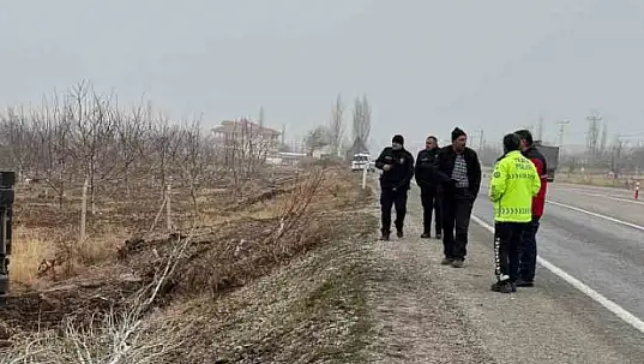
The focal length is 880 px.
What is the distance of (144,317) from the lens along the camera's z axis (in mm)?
10112

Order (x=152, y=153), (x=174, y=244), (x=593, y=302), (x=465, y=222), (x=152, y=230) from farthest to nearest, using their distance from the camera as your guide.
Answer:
(x=152, y=153) → (x=152, y=230) → (x=174, y=244) → (x=465, y=222) → (x=593, y=302)

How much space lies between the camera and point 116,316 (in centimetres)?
1066

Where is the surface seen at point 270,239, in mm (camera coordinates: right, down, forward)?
(-878, 973, 14895)

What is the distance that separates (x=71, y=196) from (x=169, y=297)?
21033 mm

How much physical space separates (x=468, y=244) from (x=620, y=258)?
2.02 meters

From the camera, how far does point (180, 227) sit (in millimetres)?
21036

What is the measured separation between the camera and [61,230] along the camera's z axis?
20.4 meters

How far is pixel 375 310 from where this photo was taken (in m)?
7.57

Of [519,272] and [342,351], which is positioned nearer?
[342,351]

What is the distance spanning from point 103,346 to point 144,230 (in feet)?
44.8

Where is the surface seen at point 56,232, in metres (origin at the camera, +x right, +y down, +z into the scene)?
(-6.04, 1.16, 19.53)

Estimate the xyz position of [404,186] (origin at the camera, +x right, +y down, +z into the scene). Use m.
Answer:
(1.14, 0.07, 12.78)

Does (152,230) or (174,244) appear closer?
(174,244)

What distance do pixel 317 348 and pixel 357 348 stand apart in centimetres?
41

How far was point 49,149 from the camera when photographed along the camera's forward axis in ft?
98.3

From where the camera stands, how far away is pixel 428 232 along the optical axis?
43.2ft

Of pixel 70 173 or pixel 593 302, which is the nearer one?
pixel 593 302

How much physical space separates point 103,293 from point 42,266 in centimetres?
236

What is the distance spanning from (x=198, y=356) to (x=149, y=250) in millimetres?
9187

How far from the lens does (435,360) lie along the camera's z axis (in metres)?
6.00

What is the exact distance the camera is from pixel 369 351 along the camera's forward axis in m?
6.23

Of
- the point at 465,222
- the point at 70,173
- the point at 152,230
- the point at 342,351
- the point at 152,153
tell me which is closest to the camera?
the point at 342,351
